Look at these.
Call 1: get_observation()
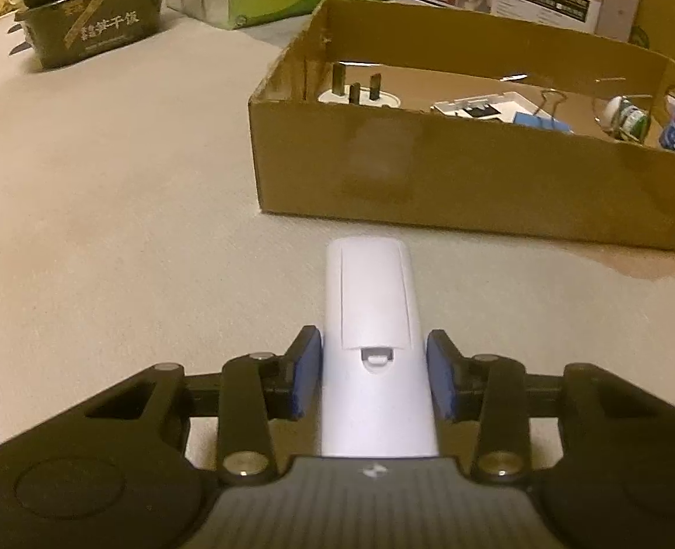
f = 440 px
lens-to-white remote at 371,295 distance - 0.153 metres
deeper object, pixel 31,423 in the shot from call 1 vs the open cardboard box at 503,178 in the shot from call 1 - the open cardboard box at 503,178 in the shot from call 1
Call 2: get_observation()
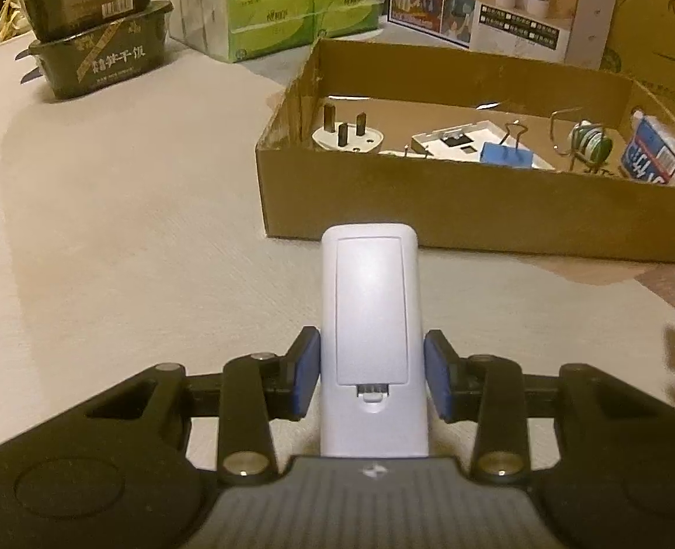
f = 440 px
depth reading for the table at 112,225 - 0.283 metres
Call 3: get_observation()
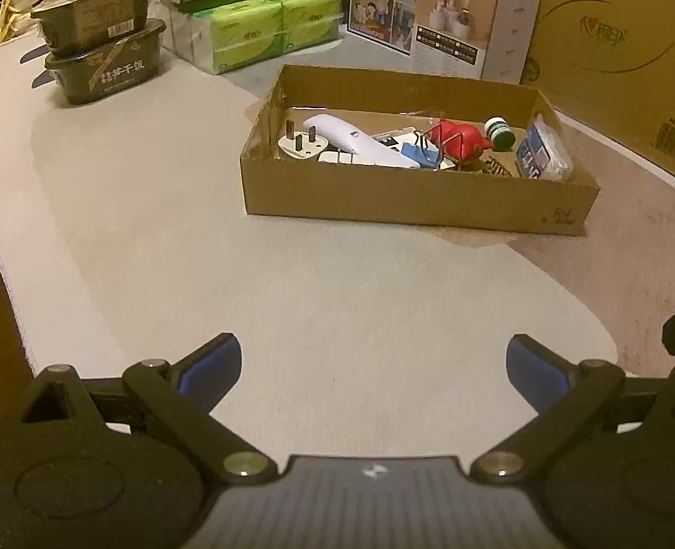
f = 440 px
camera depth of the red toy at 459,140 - 0.440 metres
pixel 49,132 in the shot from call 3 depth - 0.510 metres
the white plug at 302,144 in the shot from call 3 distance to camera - 0.437 metres
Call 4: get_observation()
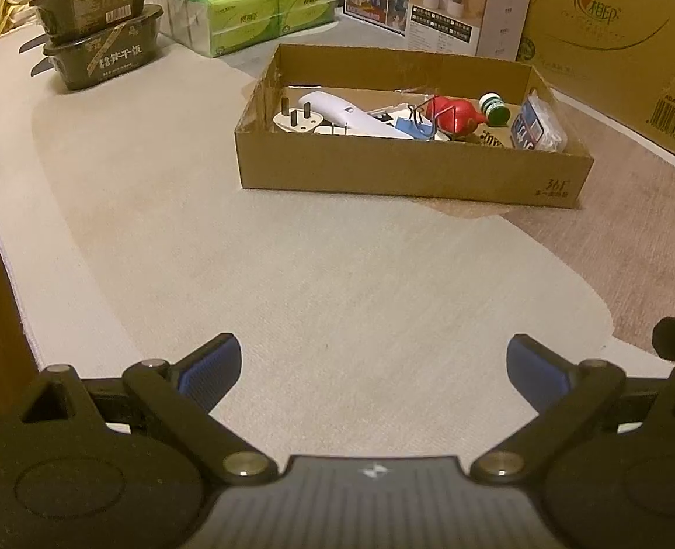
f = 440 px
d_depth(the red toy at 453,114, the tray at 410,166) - 0.063 metres
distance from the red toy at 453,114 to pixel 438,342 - 0.263 metres
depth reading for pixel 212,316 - 0.318 metres
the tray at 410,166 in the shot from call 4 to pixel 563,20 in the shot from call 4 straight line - 0.401 metres
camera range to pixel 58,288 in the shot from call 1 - 0.188 metres
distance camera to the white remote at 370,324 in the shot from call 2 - 0.149 metres
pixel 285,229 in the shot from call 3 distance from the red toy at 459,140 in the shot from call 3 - 0.211 metres
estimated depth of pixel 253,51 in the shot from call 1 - 0.387 metres
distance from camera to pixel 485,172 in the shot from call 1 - 0.185 metres
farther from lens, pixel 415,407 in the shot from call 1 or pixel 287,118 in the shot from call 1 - pixel 287,118 in the shot from call 1
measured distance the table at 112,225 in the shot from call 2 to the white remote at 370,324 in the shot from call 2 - 0.226 metres
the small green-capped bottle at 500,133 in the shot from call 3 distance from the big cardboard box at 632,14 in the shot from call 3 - 0.273 metres
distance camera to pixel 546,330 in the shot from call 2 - 0.221 metres
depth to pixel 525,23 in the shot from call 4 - 0.547 metres
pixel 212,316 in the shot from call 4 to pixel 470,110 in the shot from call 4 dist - 0.338 metres
